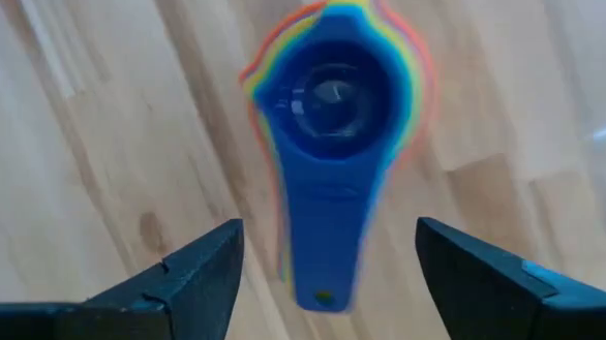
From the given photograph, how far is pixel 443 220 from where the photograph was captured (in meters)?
0.209

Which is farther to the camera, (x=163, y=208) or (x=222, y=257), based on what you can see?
(x=163, y=208)

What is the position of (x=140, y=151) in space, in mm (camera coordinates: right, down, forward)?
(-112, -13, 228)

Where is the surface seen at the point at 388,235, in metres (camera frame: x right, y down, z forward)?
(0.055, 0.042, 0.214)

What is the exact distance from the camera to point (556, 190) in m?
0.199

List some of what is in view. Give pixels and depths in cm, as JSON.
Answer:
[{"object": "cups", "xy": [333, 101], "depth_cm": 14.7}]

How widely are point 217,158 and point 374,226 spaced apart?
11.2 cm

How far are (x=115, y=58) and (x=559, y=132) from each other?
284 millimetres

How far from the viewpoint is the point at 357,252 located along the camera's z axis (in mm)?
150

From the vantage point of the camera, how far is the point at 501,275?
0.068 meters

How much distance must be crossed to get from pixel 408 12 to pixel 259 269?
0.188 m

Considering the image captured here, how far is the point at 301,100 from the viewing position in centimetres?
14.8

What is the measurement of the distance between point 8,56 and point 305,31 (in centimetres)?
22.8

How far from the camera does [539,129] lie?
0.646 feet

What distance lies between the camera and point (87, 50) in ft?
0.739

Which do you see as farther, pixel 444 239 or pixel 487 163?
pixel 487 163

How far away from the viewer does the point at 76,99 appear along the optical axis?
230 mm
